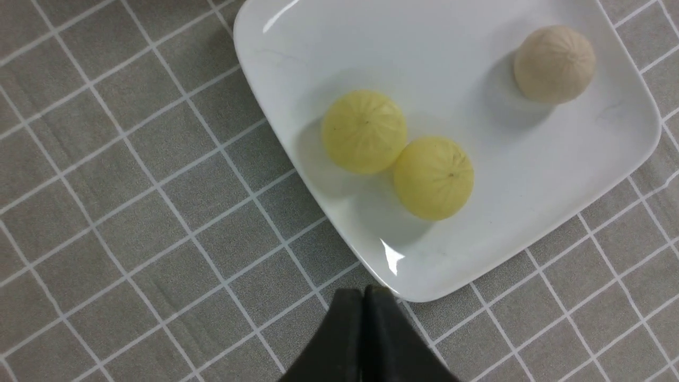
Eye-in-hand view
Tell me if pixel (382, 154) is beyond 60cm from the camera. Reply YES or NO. NO.
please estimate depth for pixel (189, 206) 31.9cm.
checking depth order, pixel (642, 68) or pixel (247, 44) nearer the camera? Pixel (247, 44), it seems.
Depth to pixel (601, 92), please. 34.7cm.
